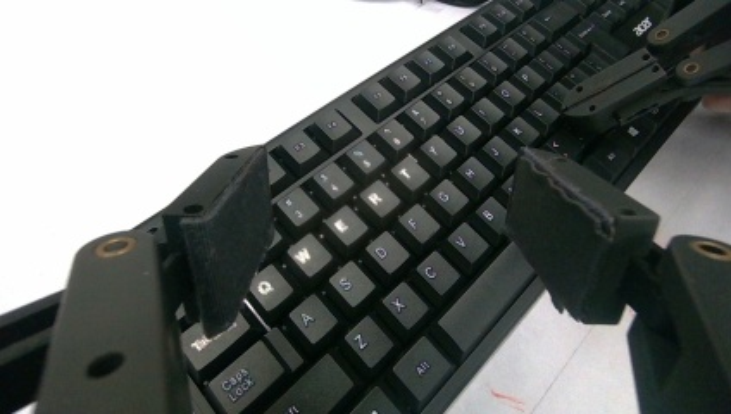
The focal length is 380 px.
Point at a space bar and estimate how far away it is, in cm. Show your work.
Location: (462, 326)
Edges: (470, 289), (499, 315)
Size in pixels = sqrt((499 - 470)^2 + (315 - 289)^2) = 39 px
True size: about 1.5 cm
Distance from the camera = focal length * true size / size in pixels = 380 * 1.5 / 39 = 14.6 cm
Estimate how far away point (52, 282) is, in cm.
14.9
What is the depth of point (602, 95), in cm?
17.4
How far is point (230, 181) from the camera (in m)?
0.088
